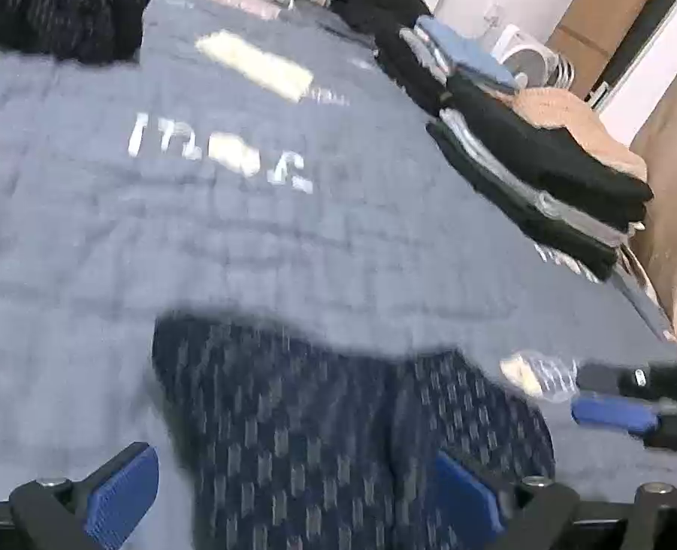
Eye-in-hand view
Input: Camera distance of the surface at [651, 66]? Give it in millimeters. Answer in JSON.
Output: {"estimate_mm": 1712}
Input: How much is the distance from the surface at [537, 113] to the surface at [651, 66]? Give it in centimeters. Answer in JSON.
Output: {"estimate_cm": 54.8}
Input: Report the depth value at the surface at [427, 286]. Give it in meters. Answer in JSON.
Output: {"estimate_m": 0.536}
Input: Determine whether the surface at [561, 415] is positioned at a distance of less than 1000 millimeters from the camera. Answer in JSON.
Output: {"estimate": true}
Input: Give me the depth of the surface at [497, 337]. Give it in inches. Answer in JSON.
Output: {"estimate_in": 20.7}
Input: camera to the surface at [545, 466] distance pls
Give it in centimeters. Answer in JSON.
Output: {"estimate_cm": 32.1}
